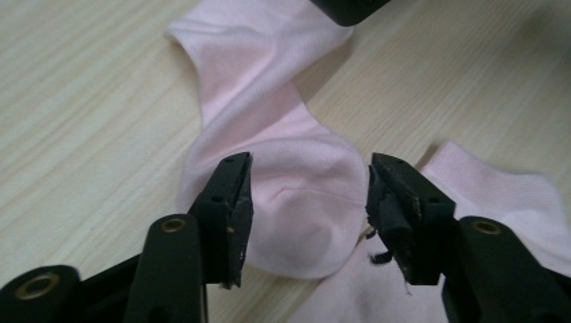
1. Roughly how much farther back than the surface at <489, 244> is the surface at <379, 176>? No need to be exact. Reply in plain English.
3 cm more distance.
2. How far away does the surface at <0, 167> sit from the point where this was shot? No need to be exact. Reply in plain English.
About 13 cm from the camera.
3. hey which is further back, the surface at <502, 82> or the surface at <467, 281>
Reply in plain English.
The surface at <502, 82> sits farther back.
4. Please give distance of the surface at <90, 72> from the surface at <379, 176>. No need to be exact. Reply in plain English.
Approximately 15 cm.
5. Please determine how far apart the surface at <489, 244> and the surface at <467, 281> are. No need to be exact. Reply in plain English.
roughly 1 cm
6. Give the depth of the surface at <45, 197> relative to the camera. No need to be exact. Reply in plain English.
The camera is 13 cm from the surface at <45, 197>.
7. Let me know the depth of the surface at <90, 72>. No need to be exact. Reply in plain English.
Roughly 15 cm from the viewpoint.
